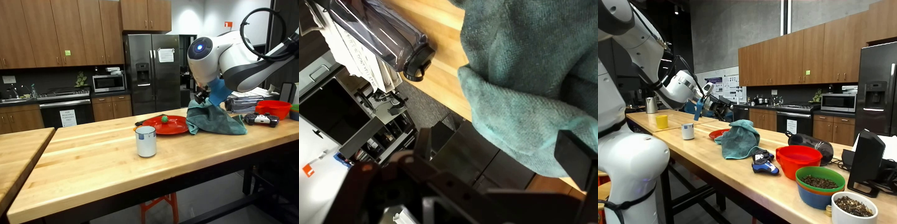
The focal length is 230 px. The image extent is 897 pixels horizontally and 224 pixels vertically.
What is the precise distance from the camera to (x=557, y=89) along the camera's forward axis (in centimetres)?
17.3

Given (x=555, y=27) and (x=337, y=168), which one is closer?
(x=555, y=27)

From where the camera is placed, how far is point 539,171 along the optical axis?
0.220 meters

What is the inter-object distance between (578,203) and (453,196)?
47 mm

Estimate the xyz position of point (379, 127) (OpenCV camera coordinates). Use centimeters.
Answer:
(-153.4, 34.4, 511.6)

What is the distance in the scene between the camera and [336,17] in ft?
1.463

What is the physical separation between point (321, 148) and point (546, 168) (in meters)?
5.043

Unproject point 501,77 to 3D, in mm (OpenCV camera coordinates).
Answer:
(45, -29, 192)

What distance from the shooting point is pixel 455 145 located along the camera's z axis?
8.136ft

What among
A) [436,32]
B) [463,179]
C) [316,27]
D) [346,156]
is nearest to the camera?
[436,32]

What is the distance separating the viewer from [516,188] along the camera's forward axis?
2.162 meters

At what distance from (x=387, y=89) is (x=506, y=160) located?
182.2 cm

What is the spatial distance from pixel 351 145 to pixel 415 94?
1.821 m

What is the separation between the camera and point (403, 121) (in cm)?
576.4

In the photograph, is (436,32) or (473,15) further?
(436,32)

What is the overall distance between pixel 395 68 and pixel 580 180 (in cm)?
37.8

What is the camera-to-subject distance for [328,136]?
4.364 metres

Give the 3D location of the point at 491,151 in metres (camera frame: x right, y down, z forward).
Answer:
(0.443, 0.408, 2.354)

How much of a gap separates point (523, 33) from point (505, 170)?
222.1cm

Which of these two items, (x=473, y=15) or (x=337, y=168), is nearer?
(x=473, y=15)

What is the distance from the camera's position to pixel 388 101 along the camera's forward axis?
5045 mm

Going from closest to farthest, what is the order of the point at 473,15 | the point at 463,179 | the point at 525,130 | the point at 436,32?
1. the point at 525,130
2. the point at 473,15
3. the point at 436,32
4. the point at 463,179

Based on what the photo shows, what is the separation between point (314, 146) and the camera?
4.349m
